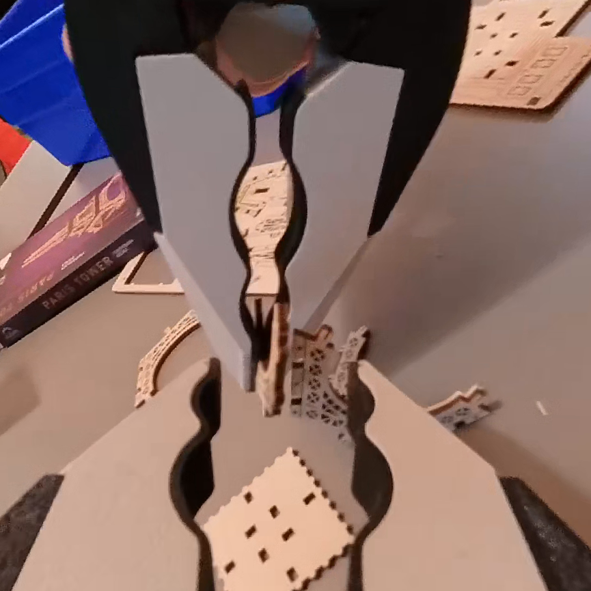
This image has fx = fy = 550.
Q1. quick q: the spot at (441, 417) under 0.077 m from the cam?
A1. No.

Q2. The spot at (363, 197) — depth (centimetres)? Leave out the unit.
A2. 15.9

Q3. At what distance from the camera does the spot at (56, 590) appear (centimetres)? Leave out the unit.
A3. 6.6

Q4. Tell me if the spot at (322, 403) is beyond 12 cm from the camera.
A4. Yes.

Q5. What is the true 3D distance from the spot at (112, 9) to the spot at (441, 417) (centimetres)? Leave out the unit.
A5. 13.4

